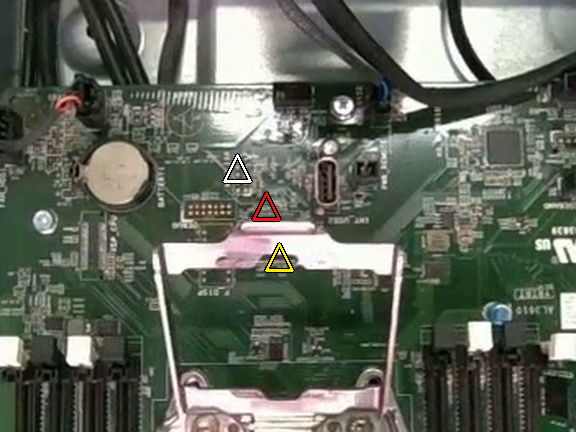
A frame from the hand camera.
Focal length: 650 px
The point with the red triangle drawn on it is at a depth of 8.2 inches.
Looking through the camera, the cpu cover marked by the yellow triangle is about 8.1 inches away.
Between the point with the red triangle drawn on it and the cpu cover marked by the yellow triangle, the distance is 0.7 inches.
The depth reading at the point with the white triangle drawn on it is 8.3 inches.
